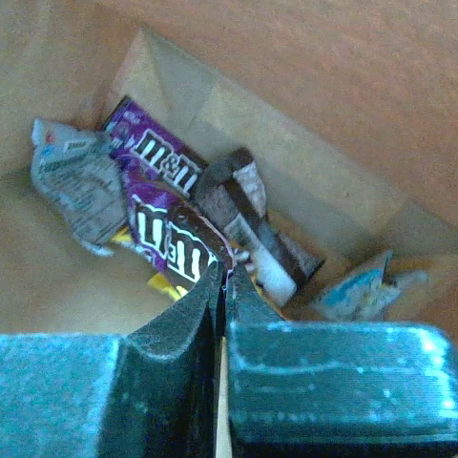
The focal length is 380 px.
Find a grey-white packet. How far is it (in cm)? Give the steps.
Position in the image: (73, 181)
Edge pixels: (68, 125), (87, 249)
Size in pixels = √((87 − 68)² + (249 − 125)²) = 125 px
True size ≈ 8.6 cm
Distance = focal length × true size / size in pixels = 380 × 8.6 / 125 = 26.1 cm
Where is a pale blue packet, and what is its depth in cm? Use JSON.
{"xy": [355, 286], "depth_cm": 29.2}
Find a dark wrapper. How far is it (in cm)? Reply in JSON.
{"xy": [250, 219], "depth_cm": 28.8}
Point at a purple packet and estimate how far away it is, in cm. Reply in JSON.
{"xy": [155, 153], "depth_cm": 30.2}
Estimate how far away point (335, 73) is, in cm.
18.1
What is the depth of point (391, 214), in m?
0.282
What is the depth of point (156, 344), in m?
0.071
